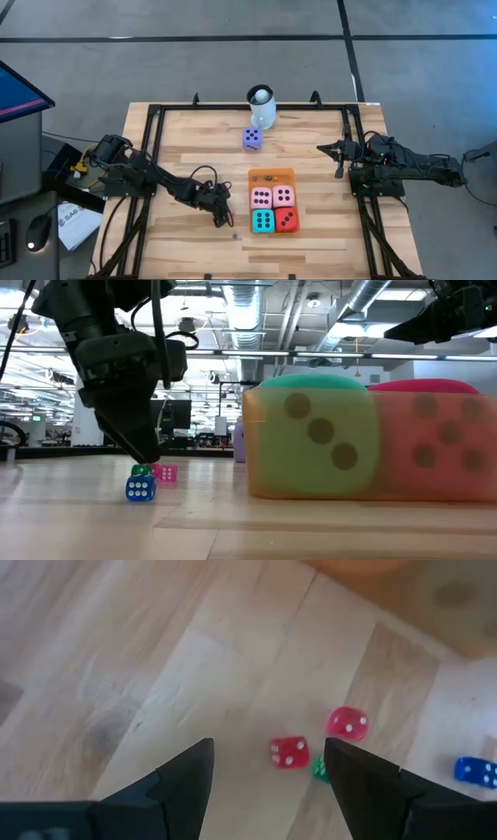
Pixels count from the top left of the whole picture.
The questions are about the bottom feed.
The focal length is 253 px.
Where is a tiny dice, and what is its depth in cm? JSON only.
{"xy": [289, 753], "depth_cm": 11.1}
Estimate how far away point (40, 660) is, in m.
0.11
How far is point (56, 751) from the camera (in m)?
0.10
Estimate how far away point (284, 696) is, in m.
0.12
